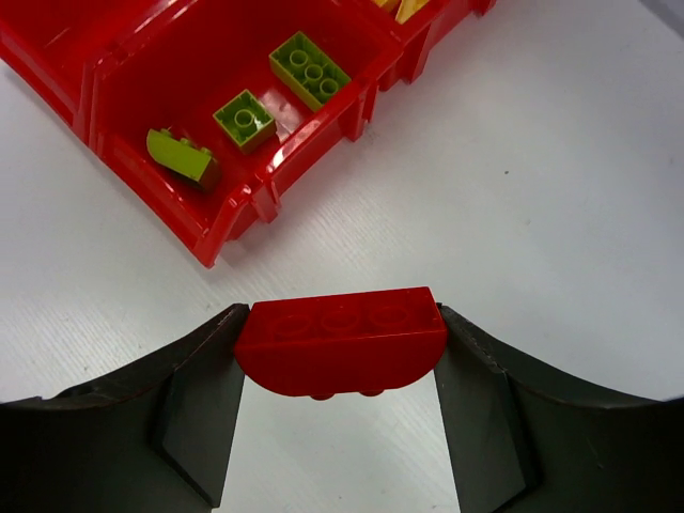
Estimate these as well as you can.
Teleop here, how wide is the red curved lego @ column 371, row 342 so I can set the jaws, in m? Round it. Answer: I'd estimate 0.03 m.
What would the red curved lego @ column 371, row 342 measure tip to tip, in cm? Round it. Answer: Around 6 cm, longest side.
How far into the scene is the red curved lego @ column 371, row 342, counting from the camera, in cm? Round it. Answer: Estimated at 12 cm.
